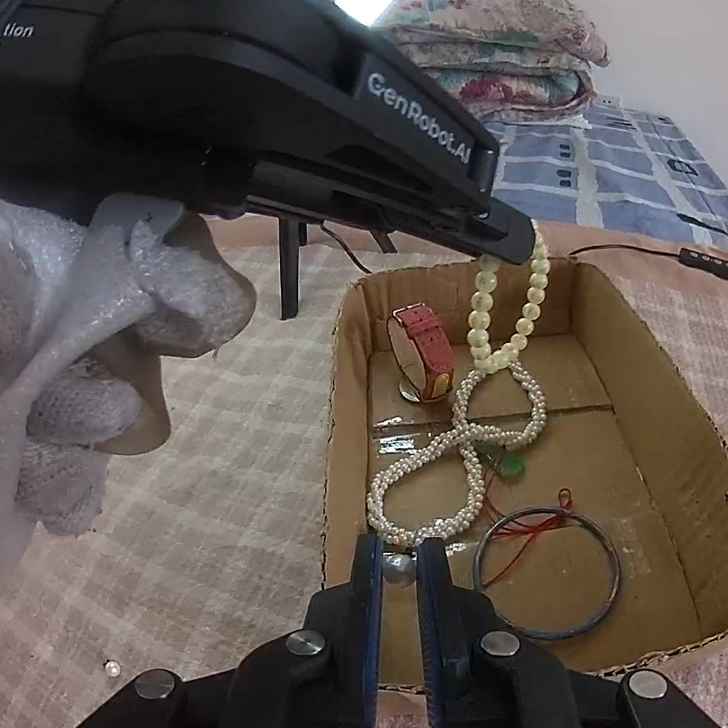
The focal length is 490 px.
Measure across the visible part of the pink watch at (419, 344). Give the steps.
Actual size ≈ 5.9 cm
Edge pixels: (411, 304), (432, 402)
Size in pixels = √((432 - 411)² + (402 - 304)²) = 100 px
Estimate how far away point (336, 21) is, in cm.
5.2
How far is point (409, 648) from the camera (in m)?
0.196
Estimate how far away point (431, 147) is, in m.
0.076
